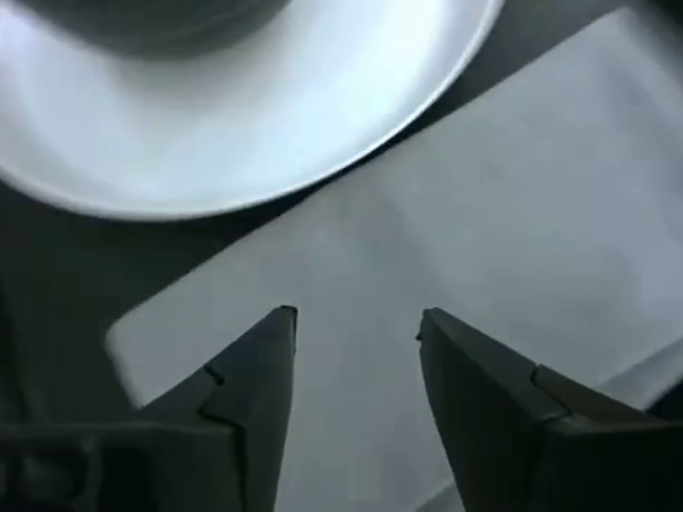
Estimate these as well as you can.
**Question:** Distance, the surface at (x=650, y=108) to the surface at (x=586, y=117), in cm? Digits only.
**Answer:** 2.5

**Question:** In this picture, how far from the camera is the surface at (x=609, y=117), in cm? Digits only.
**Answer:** 19.4

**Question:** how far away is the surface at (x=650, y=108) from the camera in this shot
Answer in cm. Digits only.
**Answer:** 19.3

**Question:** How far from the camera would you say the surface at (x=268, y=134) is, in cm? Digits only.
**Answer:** 20.1

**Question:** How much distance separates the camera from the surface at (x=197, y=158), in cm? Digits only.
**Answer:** 20.2

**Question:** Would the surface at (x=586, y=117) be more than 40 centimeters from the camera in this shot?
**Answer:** no

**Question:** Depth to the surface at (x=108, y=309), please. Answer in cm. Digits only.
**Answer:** 19.4

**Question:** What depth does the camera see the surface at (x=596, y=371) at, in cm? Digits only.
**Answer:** 16.7

